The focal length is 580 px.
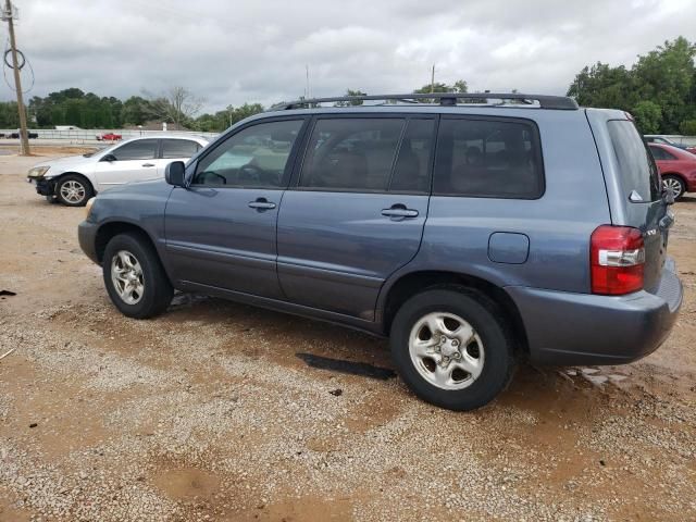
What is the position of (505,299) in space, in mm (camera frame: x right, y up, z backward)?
(861, -211, -3154)

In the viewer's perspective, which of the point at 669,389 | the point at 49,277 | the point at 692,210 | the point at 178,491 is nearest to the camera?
the point at 178,491

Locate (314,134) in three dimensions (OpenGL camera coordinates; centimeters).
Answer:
(-22, 86, -390)

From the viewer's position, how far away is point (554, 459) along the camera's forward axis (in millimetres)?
2930

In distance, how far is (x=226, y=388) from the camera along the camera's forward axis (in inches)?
144

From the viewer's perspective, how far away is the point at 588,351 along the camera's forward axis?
2934mm

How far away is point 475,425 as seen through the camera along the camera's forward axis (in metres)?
3.23

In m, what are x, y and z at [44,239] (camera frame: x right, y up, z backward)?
(-4.43, 0.31, -8.40)

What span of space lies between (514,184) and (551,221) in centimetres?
31

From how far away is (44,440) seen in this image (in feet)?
10.0

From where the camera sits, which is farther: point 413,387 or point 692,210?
point 692,210

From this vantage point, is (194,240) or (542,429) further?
(194,240)

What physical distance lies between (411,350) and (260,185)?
1589 mm

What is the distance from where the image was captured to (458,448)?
301cm

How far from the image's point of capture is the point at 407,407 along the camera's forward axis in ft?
11.3

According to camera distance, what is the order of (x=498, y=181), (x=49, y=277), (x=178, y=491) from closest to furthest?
(x=178, y=491)
(x=498, y=181)
(x=49, y=277)

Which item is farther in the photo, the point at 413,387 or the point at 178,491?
the point at 413,387

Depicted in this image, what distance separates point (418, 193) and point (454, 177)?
0.22 metres

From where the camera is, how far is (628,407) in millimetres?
3492

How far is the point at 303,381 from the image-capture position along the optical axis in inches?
149

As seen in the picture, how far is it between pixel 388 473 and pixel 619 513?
3.38 ft

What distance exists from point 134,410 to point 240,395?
2.04 ft

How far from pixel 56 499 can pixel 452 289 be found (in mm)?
2212
